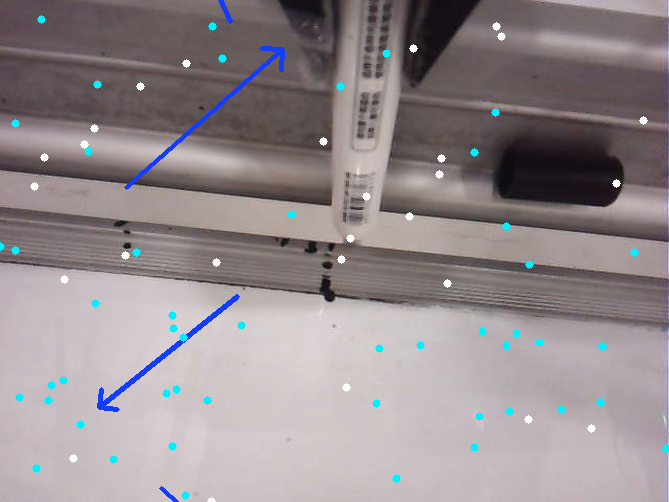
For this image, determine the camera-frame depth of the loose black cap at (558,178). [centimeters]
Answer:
The depth is 14.0 cm.
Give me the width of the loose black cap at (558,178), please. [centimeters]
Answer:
Approximately 1.4 cm.
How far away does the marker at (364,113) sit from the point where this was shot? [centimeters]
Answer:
It's about 10.8 cm away.
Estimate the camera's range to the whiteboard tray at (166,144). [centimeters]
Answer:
Close to 15.1 cm.
